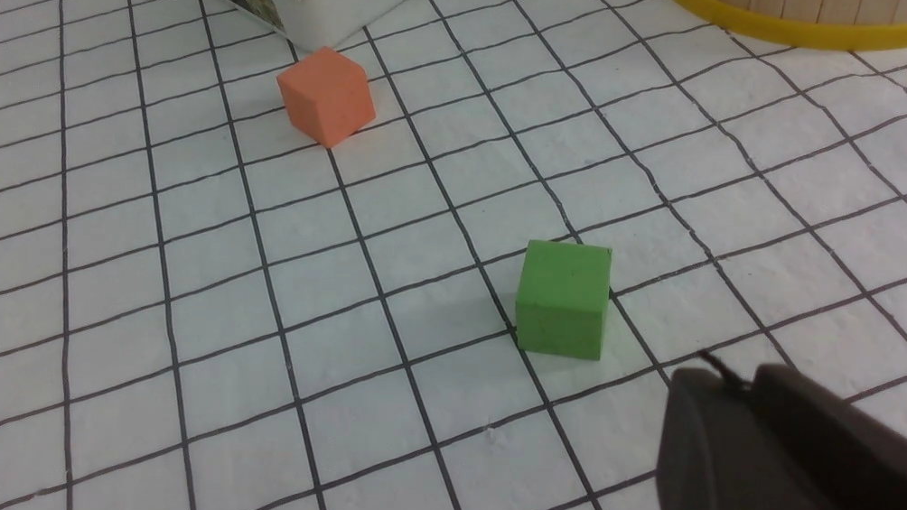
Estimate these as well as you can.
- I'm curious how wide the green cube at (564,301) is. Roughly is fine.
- 4 centimetres.
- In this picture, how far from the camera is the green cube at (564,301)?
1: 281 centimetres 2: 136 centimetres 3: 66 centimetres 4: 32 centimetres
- 4
